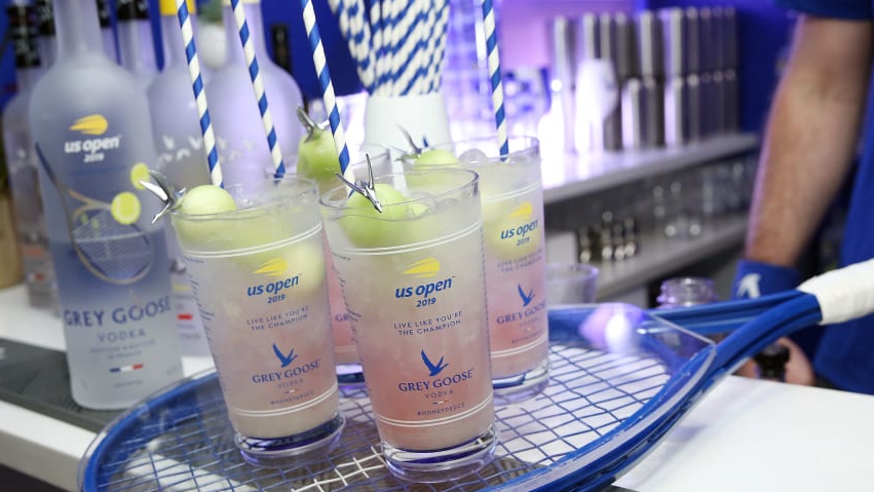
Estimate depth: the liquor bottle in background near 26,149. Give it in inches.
40.1 inches.
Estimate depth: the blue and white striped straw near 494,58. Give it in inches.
26.3 inches.
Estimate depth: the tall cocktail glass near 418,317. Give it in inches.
23.6 inches.
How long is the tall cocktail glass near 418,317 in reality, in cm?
14.6 centimetres.
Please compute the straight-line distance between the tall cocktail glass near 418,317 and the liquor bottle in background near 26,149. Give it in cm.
54.1 centimetres.
